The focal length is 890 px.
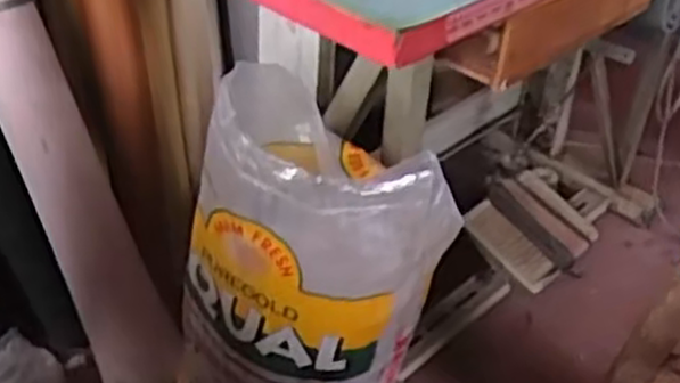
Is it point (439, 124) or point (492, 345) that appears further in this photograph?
point (439, 124)

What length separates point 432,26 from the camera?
0.890 m

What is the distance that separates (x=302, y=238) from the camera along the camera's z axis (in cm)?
94.3

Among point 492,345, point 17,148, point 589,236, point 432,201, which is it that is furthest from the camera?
point 589,236

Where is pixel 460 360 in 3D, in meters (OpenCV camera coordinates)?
(0.217, 0.303, 1.583)

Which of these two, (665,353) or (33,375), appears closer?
(665,353)

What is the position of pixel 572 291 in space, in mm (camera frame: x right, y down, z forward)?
(460, 197, 1741)

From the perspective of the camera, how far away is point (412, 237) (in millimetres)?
969

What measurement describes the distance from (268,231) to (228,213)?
2.10 inches

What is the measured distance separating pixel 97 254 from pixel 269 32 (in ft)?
1.600

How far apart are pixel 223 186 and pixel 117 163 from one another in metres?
0.747

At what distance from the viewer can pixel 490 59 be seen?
108.8cm

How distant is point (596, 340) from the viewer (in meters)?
1.656

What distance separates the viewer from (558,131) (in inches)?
81.66

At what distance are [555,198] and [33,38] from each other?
1.096m

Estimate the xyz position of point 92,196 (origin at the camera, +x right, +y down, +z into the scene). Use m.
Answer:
(-0.375, 0.009, 1.386)

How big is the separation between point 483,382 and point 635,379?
0.358m

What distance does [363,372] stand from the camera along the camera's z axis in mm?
1087

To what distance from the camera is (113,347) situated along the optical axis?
1429 mm

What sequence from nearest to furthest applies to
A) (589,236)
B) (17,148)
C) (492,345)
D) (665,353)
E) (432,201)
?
(432,201), (665,353), (17,148), (492,345), (589,236)

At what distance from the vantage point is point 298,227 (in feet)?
3.059

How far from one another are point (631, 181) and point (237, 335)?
1.231 meters
